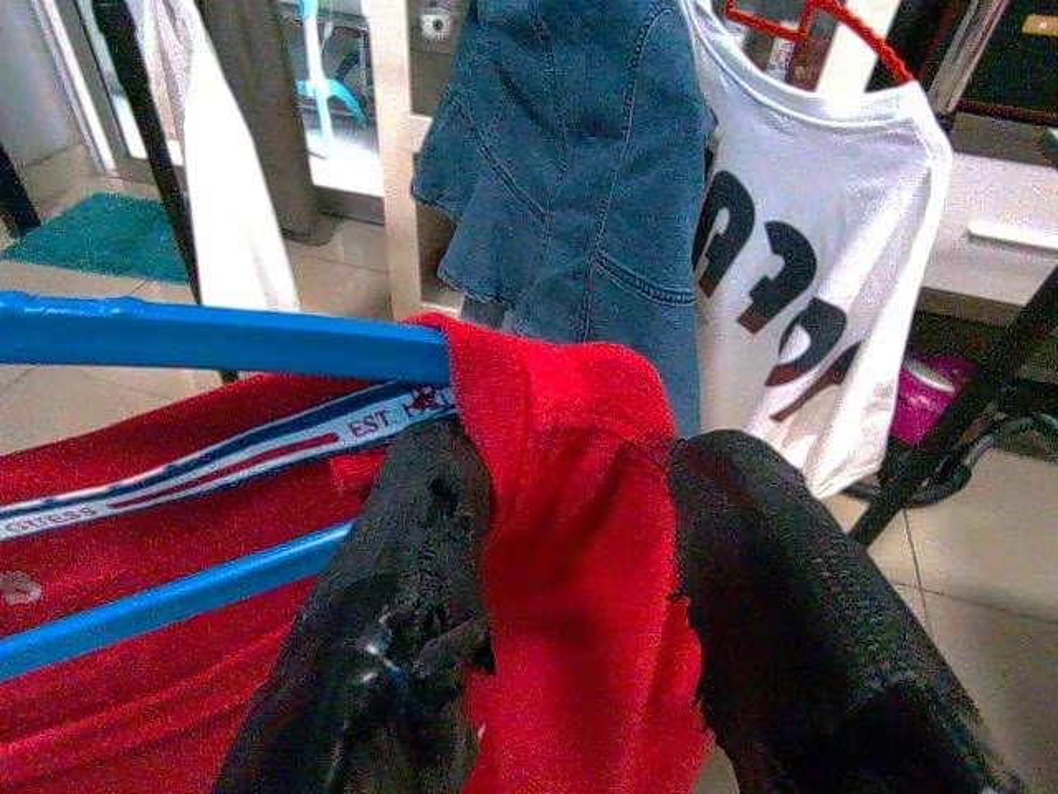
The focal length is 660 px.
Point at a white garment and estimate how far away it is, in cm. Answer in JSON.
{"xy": [829, 186], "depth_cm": 43.5}
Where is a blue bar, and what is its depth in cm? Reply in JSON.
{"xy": [101, 331], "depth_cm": 9.2}
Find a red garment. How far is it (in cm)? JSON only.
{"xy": [586, 707], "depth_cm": 11.0}
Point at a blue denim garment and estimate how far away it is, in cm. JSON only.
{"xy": [564, 157], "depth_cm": 48.8}
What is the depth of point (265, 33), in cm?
119.9
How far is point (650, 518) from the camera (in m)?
0.106
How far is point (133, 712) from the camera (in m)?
0.126
